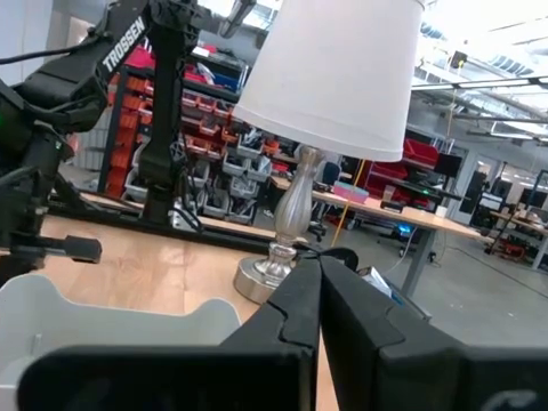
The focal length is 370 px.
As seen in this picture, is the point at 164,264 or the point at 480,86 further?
the point at 480,86

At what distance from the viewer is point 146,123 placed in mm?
2020

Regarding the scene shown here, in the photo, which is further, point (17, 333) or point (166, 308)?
point (166, 308)

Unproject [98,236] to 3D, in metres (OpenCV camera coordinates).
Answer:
(-0.274, 0.049, 0.584)

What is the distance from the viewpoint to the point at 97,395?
36 mm

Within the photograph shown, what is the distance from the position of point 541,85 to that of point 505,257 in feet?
7.142

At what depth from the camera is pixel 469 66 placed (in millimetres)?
4517

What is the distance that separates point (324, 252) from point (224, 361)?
2.401 feet

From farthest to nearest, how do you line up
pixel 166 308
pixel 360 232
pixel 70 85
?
pixel 360 232 → pixel 166 308 → pixel 70 85

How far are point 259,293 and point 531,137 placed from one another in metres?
5.336

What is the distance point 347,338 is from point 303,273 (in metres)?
0.023

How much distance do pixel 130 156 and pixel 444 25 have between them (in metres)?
3.949

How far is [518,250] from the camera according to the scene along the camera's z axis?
468.5cm

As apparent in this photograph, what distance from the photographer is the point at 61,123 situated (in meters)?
0.394

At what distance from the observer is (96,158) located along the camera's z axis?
2151mm

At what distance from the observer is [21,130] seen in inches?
14.17

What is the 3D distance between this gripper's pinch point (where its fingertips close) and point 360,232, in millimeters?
3810

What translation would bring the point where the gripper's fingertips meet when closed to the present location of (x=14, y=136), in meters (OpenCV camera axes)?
(-0.259, -0.084, 0.245)

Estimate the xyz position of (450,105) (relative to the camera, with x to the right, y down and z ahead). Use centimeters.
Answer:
(226.4, -128.2, 469.3)

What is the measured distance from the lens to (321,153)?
1.728 ft

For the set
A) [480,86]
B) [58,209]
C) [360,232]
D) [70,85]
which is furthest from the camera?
[480,86]

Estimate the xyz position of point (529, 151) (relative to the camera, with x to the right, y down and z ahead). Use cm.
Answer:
(325.0, -69.1, 462.0)

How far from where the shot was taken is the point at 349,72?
0.419 meters

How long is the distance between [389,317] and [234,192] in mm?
1975

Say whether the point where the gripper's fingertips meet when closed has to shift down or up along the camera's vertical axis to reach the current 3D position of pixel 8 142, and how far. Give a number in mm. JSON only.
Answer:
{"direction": "up", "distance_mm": 78}

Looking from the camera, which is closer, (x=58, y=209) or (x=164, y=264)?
(x=164, y=264)

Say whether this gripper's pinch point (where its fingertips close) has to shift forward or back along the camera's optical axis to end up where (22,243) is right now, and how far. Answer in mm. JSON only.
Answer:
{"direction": "forward", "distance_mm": 250}
